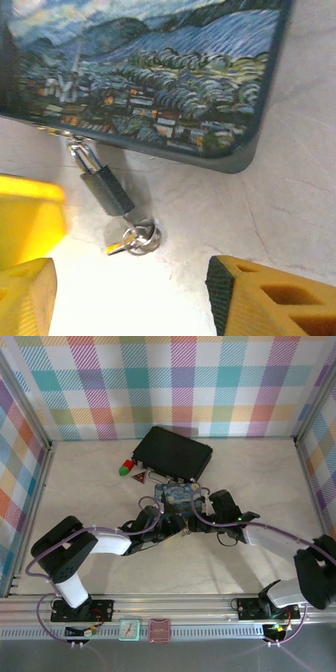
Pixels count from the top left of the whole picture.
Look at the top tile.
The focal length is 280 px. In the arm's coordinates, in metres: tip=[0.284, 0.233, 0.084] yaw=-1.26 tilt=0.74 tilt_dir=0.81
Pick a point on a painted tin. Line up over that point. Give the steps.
Painted tin: pixel (152, 78)
Where the gripper would land: (183, 248)
Error right in the image ≈ 0.010 m (measured parallel to the ground, though from here the point appears left of the landing spot)
Error up in the image ≈ 0.068 m
Image right, in the arm's axes = (cos(yaw), sin(yaw)) = (cos(-1.26), sin(-1.26)) = (0.306, -0.952)
Image up, in the arm's axes = (-sin(yaw), cos(yaw)) = (0.952, 0.306)
Move = error right × image right + error up × image up = 0.010 × (0.306, -0.952) + 0.068 × (0.952, 0.306) = (0.068, 0.011) m
Goal = tip + move = (0.284, 0.233) + (0.068, 0.011) = (0.352, 0.244) m
Distance to move = √(0.068² + 0.011²) = 0.069 m
Lined up to begin with (within 0.02 m)? 0.069 ≥ 0.02, so no
